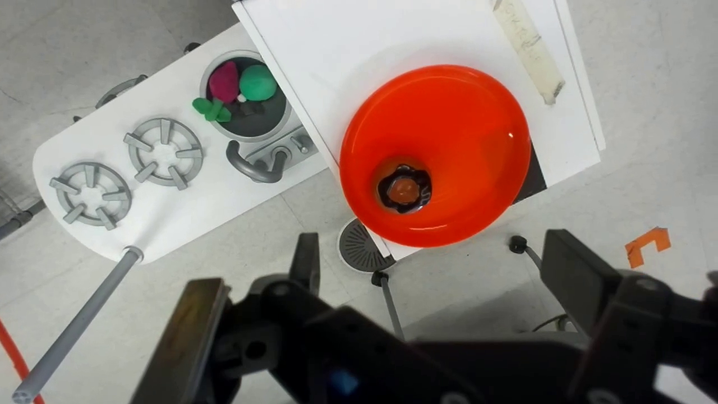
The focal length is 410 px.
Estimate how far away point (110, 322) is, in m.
1.447
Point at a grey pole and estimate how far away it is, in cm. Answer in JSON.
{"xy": [84, 320], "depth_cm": 65.7}
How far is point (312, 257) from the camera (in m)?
0.134
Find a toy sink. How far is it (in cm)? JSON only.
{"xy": [275, 120], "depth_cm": 78.2}
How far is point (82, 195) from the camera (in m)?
0.780
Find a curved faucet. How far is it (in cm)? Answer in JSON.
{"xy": [255, 169], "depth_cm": 64.1}
